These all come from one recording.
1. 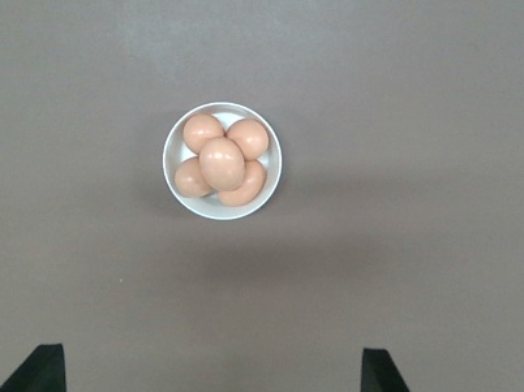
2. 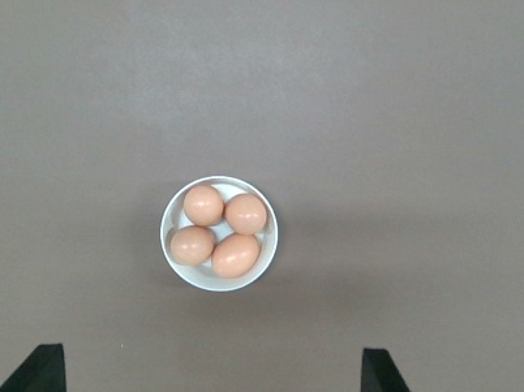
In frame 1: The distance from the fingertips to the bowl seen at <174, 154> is 37.7 cm.
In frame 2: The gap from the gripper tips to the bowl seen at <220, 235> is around 37.7 cm.
